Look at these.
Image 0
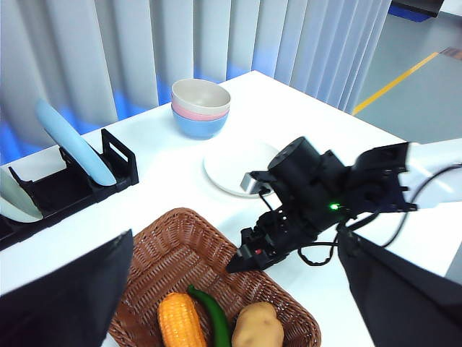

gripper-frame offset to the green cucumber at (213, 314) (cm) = left: 3.4, down: 29.1, forward: 26.6
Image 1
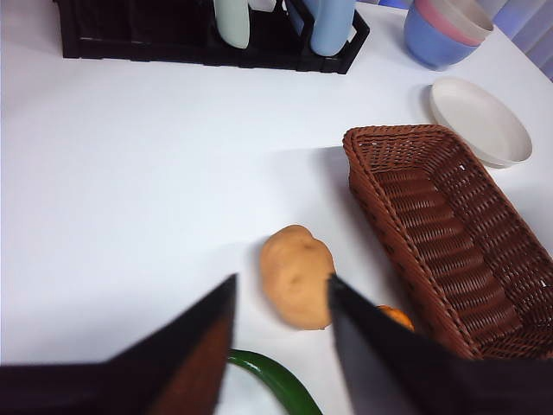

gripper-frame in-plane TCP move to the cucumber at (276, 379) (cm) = left: 0.5, down: 16.2
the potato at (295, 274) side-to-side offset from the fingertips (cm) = right: 1.0
